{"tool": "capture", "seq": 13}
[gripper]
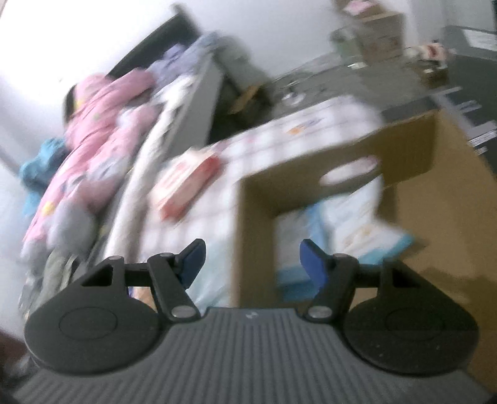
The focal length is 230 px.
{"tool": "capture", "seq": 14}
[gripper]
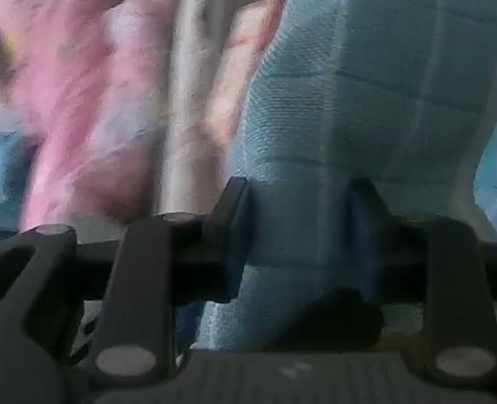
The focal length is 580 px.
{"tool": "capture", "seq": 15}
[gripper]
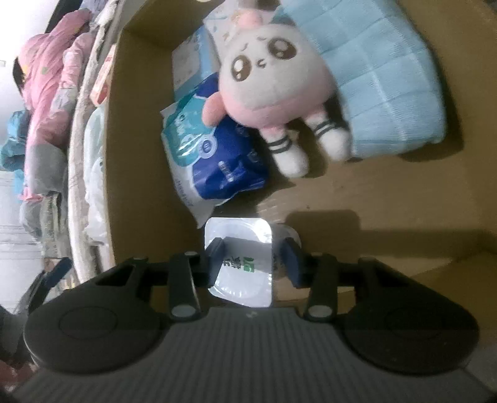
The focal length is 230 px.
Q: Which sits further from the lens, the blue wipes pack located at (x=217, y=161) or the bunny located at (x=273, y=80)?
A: blue wipes pack
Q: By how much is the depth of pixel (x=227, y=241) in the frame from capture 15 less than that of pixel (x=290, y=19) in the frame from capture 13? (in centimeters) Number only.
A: 116.8
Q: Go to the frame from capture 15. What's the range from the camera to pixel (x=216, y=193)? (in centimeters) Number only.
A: 19.5
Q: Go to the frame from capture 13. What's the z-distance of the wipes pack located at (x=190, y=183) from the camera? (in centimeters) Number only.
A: 49.0
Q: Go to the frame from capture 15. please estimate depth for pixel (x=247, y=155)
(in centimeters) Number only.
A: 18.7
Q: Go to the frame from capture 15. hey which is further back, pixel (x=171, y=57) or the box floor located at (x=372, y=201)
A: pixel (x=171, y=57)
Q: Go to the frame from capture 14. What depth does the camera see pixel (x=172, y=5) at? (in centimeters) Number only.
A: 121.7
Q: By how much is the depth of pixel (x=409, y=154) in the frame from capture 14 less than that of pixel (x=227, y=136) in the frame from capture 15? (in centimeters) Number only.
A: 6.6
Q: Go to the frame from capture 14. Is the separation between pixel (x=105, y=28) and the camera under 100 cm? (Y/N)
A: N
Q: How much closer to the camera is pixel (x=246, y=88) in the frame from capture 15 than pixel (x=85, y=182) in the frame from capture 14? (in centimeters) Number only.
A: 82.5
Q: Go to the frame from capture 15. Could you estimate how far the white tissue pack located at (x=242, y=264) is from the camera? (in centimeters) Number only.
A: 12.9
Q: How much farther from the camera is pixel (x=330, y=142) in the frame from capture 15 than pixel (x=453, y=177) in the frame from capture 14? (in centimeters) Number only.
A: 3.5
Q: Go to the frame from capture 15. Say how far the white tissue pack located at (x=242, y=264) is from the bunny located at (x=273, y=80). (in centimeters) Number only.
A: 11.4
